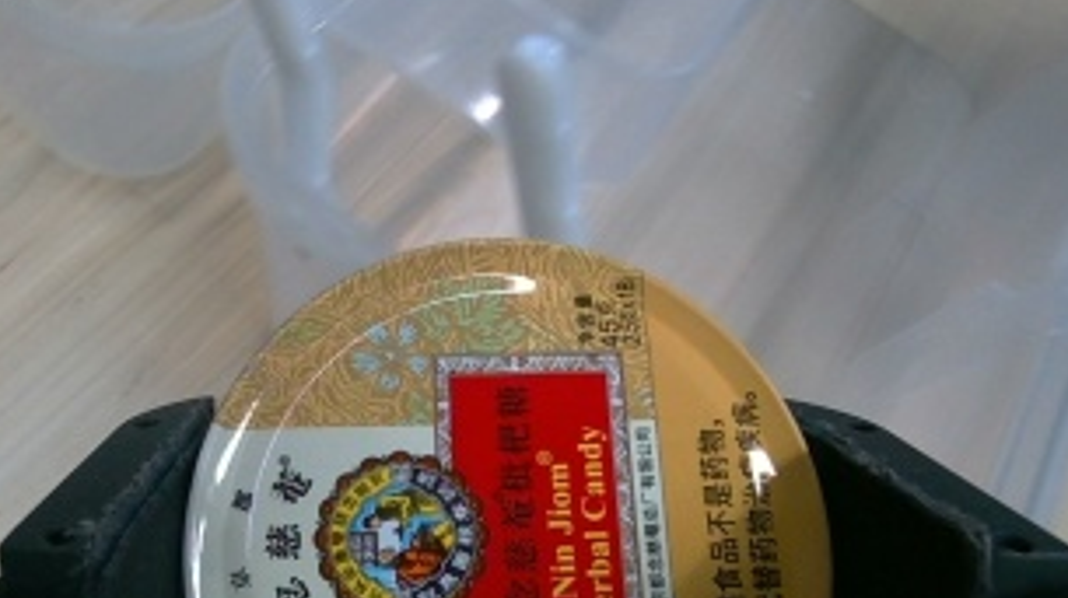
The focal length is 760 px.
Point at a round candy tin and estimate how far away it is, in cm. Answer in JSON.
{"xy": [509, 557], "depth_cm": 7.8}
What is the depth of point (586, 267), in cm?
8.5
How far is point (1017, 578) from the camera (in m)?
0.064
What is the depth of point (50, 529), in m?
0.068
